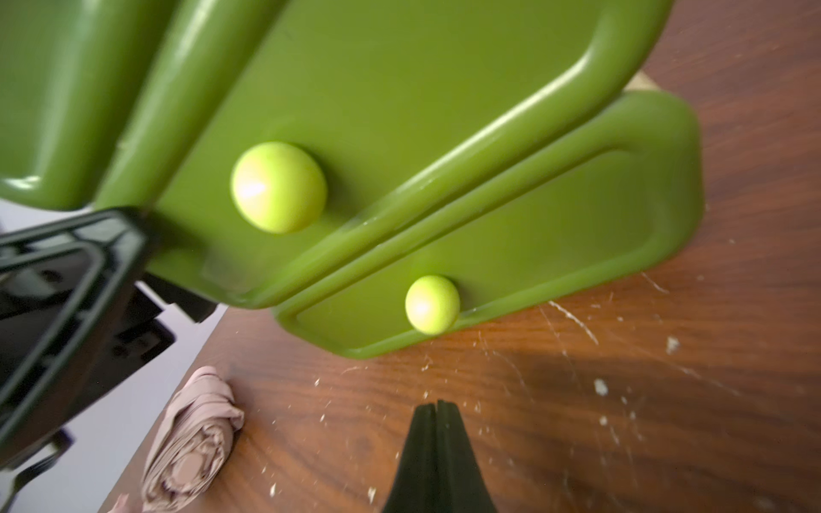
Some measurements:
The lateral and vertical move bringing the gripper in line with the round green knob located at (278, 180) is 4 centimetres left and 7 centimetres up.
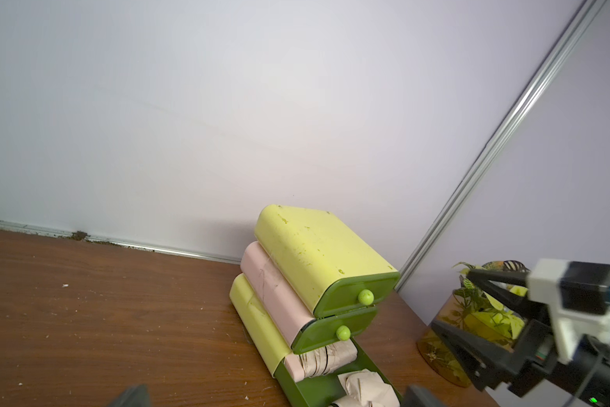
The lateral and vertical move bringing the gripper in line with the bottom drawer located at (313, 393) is 8 centimetres right and 33 centimetres down.
